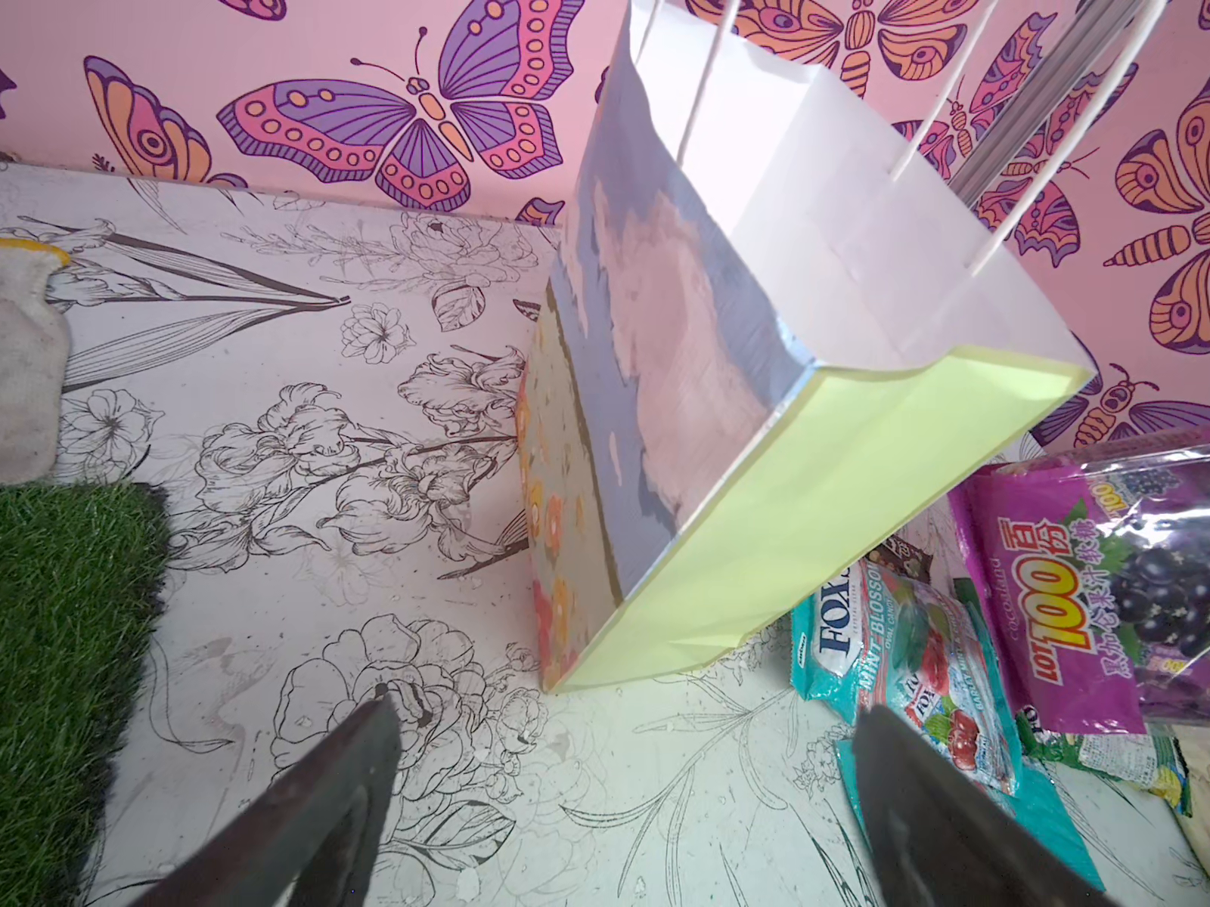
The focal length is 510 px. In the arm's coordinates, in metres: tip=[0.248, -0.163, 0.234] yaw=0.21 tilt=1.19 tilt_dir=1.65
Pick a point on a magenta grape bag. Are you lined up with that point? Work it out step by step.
Magenta grape bag: pixel (1178, 558)
Spot straight below the gripper: (490, 837)
Gap right in the picture: about 0.292 m
Gap up in the picture: about 0.097 m
Picture right, in the arm's axes = (cos(yaw), sin(yaw)) = (cos(0.21), sin(0.21)) = (0.978, 0.208)
Picture up, in the arm's axes = (-sin(yaw), cos(yaw)) = (-0.208, 0.978)
Move = gap right * picture right + gap up * picture up = 0.292 * (0.978, 0.208) + 0.097 * (-0.208, 0.978) = (0.265, 0.156) m
New position = tip + move = (0.248, -0.163) + (0.265, 0.156) = (0.513, -0.007) m
Distance to move = sqrt(0.265^2 + 0.156^2) = 0.308 m
Lined up (within 0.02 m)? 0.308 >= 0.02, so no
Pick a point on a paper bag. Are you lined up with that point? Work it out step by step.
Paper bag: pixel (780, 369)
Spot straight below the gripper: (490, 837)
Gap right in the picture: about 0.025 m
Gap up in the picture: about 0.066 m
Picture right, in the arm's axes = (cos(yaw), sin(yaw)) = (cos(0.21), sin(0.21)) = (0.978, 0.208)
Picture up, in the arm's axes = (-sin(yaw), cos(yaw)) = (-0.208, 0.978)
Move = gap right * picture right + gap up * picture up = 0.025 * (0.978, 0.208) + 0.066 * (-0.208, 0.978) = (0.011, 0.070) m
New position = tip + move = (0.248, -0.163) + (0.011, 0.070) = (0.259, -0.093) m
Distance to move = sqrt(0.011^2 + 0.070^2) = 0.071 m
Lined up (within 0.02 m)? 0.071 >= 0.02, so no
